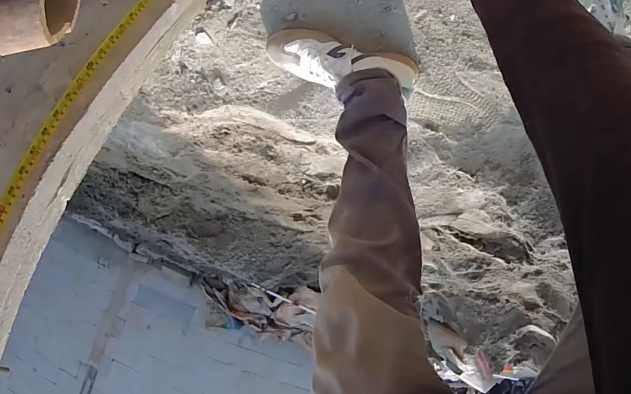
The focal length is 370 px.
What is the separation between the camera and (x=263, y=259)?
5.965 feet

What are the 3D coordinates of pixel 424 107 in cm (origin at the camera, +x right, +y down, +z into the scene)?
(21.9, -17.8, 70.9)

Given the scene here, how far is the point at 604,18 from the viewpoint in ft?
1.250

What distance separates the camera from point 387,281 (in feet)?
1.488

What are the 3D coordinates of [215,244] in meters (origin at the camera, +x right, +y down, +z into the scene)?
(-0.480, 0.233, 1.745)

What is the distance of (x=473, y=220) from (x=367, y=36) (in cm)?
54.9

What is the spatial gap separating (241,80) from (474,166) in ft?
1.793

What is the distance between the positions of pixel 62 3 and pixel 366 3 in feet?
1.745

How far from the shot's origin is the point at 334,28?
2.098 ft

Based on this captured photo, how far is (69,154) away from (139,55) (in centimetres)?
18.3

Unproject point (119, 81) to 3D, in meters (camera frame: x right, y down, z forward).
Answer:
(-0.276, -0.158, 0.455)

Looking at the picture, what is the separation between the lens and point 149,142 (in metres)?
1.134

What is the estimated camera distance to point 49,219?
39.6 cm

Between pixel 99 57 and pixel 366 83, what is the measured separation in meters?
0.391

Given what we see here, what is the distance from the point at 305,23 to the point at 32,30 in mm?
559

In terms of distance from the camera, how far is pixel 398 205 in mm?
505

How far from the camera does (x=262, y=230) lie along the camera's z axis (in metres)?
1.695

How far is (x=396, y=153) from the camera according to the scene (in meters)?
0.559
